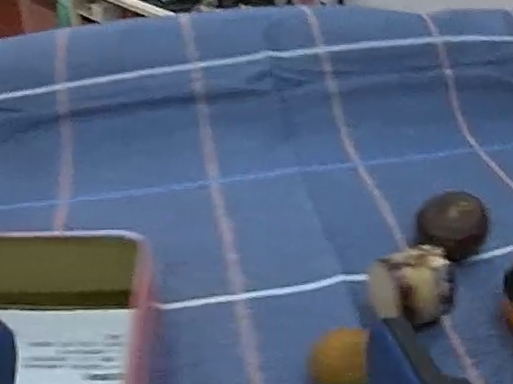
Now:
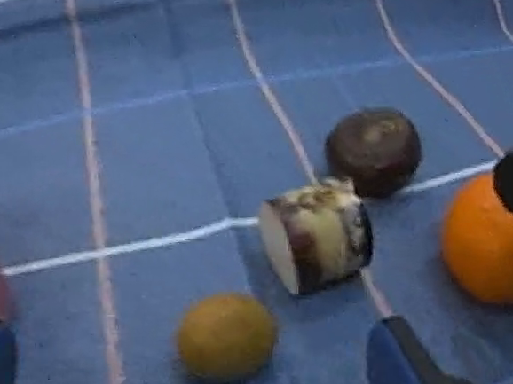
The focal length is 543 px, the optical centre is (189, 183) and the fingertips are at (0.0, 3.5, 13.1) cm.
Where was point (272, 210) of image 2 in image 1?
[382, 267]
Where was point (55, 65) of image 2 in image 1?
[183, 137]
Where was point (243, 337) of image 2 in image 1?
[360, 361]
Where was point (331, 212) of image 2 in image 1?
[426, 270]
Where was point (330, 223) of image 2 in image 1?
[426, 279]
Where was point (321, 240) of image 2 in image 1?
[419, 291]
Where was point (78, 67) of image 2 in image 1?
[204, 141]
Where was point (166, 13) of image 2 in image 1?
[279, 100]
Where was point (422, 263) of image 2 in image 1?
[489, 314]
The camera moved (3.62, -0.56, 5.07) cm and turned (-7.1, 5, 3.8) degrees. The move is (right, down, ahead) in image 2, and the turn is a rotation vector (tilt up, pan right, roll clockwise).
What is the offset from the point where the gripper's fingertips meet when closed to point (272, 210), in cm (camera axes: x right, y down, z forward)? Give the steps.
Match in image 1: (382, 267)
Lens distortion: too large to triangulate
Depth ≈ 16.7 cm
Right of the camera = (x - centre x) × depth / focal length = (272 - 189) × 16.7 / 543 = 2.6 cm
Down from the camera = (y - centre y) × depth / focal length = (210 - 183) × 16.7 / 543 = 0.8 cm
From the fingertips = (right, down, depth) - fingertips = (2.6, 0.8, 16.7) - (0.0, 3.5, 13.1) = (2.6, -2.7, 3.6) cm
Would the fingertips close on that exact spot? no
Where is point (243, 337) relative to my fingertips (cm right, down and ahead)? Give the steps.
Match in image 1: (360, 361)
Lens distortion: too large to triangulate
Depth ≈ 14.7 cm
Right of the camera = (x - centre x) × depth / focal length = (243 - 189) × 14.7 / 543 = 1.5 cm
Down from the camera = (y - centre y) × depth / focal length = (337 - 183) × 14.7 / 543 = 4.2 cm
From the fingertips = (right, down, depth) - fingertips = (1.5, 4.2, 14.7) - (0.0, 3.5, 13.1) = (1.5, 0.7, 1.6) cm
Would the fingertips close on that exact spot? maybe
